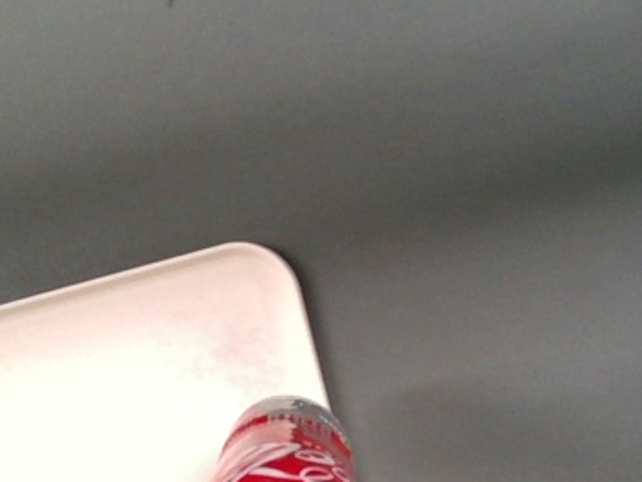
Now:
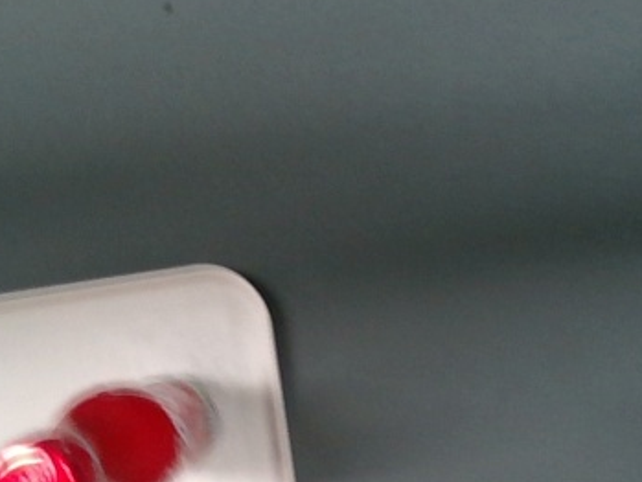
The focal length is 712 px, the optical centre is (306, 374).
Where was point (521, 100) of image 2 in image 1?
[519, 48]
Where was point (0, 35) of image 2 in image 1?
[18, 48]
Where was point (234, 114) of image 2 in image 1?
[244, 96]
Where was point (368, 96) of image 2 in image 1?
[370, 63]
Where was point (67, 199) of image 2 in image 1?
[97, 195]
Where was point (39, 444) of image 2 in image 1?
moved
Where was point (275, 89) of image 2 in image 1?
[280, 67]
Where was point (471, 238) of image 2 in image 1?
[483, 188]
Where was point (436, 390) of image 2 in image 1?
[464, 338]
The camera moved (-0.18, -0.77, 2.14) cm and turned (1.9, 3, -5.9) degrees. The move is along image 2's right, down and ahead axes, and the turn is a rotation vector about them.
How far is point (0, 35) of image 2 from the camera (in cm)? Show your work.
In image 1: (18, 48)
Lens distortion: small
With the camera's turn undone = (18, 48) rotated by (-1.9, -3, 5.9) degrees = (13, 40)
Parallax in x = 13 - 0 = 13 px
Pixels from centre = 13 - 306 = -293 px
Depth = (focal length * move right - pixels from centre * move ahead) / parallax = (712 * (-0.18) - (-293) * 2.14) / 13 = (-128.16 - (-627.02)) / 13 = 498.86 / 13 = 38.4 cm
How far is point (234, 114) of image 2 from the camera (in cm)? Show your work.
In image 1: (244, 96)
Lens distortion: small
With the camera's turn undone = (244, 96) rotated by (-1.9, -3, 5.9) degrees = (235, 115)
Parallax in x = 235 - 234 = 1 px, too small to triangulate
Depth by eye ≈ 38.6 cm
